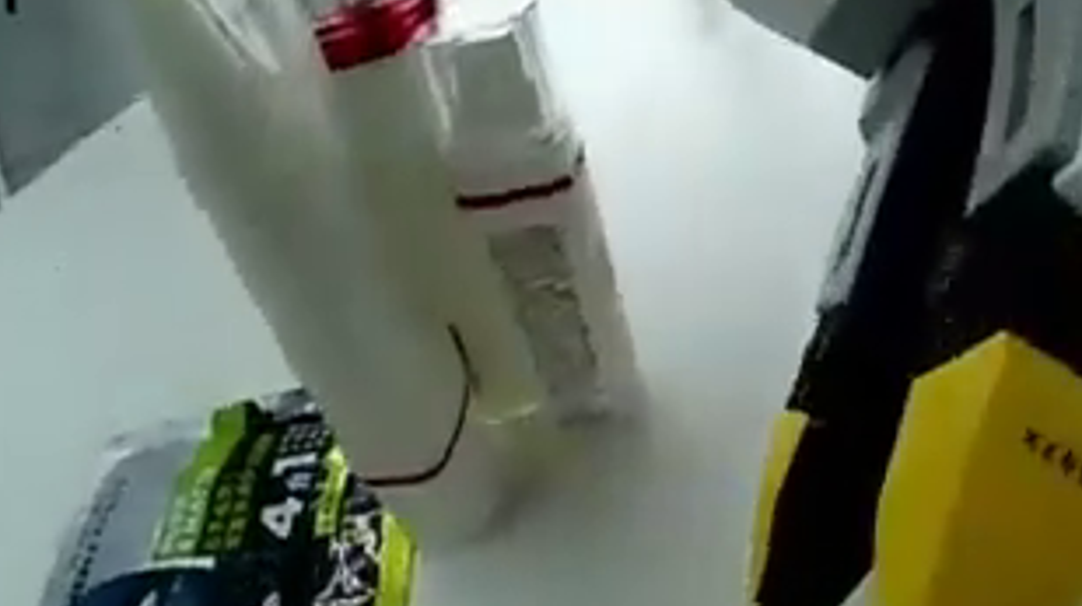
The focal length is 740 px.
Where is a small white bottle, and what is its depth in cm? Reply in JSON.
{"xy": [530, 204], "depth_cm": 16.3}
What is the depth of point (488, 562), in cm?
19.1
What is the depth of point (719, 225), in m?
0.29
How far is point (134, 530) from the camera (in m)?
0.23
